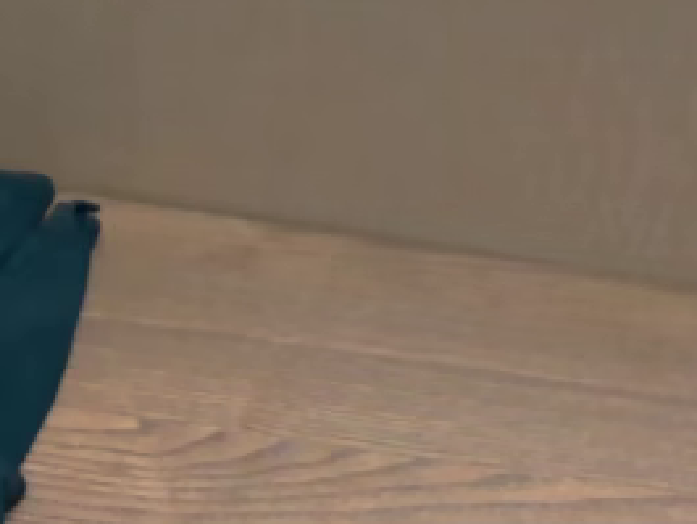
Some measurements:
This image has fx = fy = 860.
What's the distance between the point at (658, 61) and the point at (606, 132)?
A: 1.3 inches B: 0.8 inches C: 2.1 inches
C
From where this photo was taken, how far away is the point at (351, 75)?
A: 7.2 inches B: 39.6 inches C: 22.5 inches D: 12.8 inches
C
Tell me how far into the scene the point at (606, 132) sits, measured from the camera.
A: 23.0 inches B: 11.2 inches
A
How far does the point at (32, 90) sit from the point at (351, 75)?
A: 8.5 inches B: 5.0 inches
A
distance the point at (645, 238) and the point at (72, 111)
A: 29.3 inches B: 52.7 inches C: 94.8 inches D: 16.3 inches
D
Need depth of the point at (658, 61) from the camera.
A: 22.0 inches B: 10.8 inches
A
Estimate the camera's range to the point at (603, 185).
A: 23.8 inches B: 16.6 inches C: 34.0 inches
A
